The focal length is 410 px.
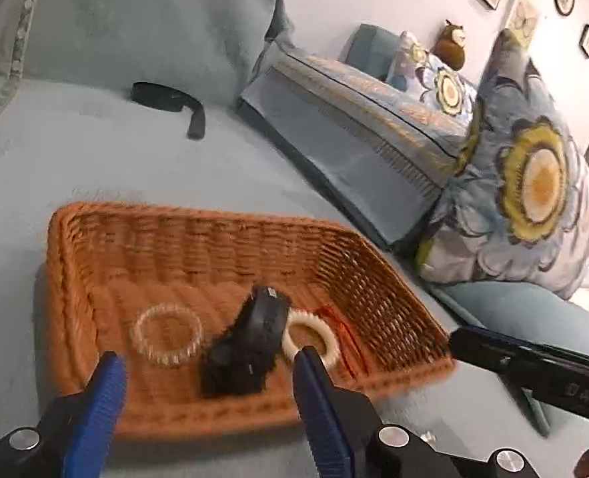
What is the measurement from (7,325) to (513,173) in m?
0.596

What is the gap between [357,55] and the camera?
1.429 meters

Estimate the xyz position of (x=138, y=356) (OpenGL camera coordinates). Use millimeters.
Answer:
(-100, -77, -245)

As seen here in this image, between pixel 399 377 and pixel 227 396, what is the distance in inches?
4.46

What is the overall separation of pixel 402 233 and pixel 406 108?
11.22 inches

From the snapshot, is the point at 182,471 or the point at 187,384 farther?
the point at 187,384

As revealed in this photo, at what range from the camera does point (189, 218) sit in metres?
0.322

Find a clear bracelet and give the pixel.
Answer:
[168, 335]

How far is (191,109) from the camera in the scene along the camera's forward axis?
973 millimetres

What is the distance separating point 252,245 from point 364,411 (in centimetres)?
27.9

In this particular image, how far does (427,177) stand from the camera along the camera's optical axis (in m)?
0.640

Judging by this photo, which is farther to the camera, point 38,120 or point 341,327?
point 38,120

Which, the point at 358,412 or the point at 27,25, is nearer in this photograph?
the point at 358,412

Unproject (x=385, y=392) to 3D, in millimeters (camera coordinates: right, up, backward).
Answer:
(60, -94, -240)

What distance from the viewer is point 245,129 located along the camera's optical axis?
979 millimetres

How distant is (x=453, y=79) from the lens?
139.2cm

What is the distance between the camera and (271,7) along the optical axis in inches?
44.20

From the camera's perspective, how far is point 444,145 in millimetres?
662
